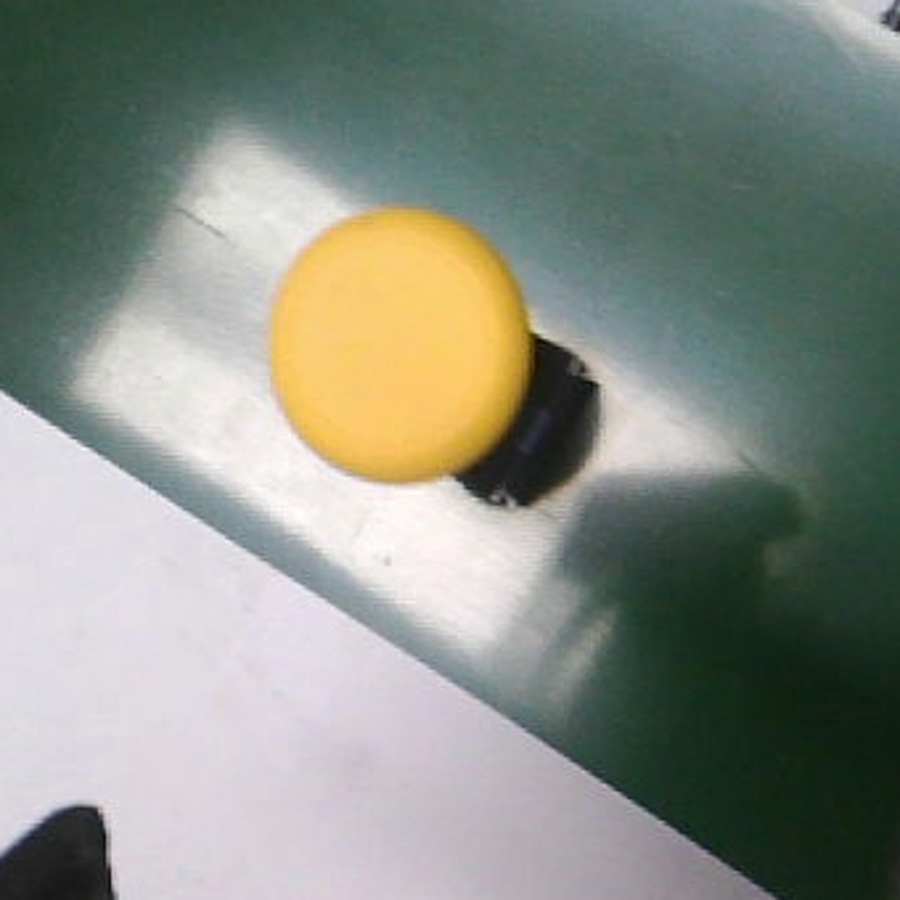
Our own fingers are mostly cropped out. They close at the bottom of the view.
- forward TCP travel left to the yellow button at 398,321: 3.8 centimetres
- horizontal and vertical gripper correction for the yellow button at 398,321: 1.2 centimetres to the left and 4.4 centimetres up
